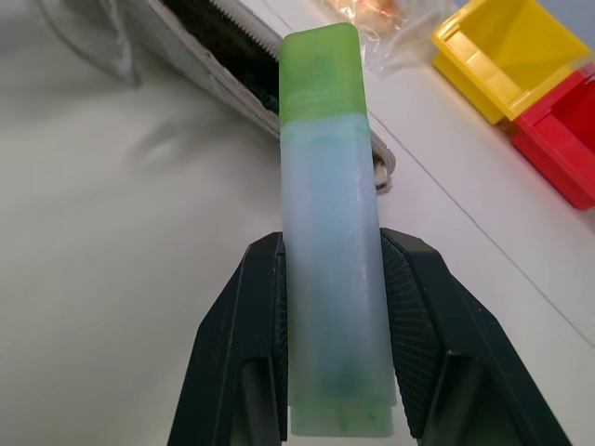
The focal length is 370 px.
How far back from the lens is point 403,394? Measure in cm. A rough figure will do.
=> Approx. 7 centimetres
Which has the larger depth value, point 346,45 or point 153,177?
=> Point 153,177
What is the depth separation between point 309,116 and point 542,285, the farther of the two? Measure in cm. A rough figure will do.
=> Approx. 20 centimetres
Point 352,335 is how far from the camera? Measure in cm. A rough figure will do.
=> Approx. 8 centimetres
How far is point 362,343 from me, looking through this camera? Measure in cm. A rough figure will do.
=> Approx. 8 centimetres
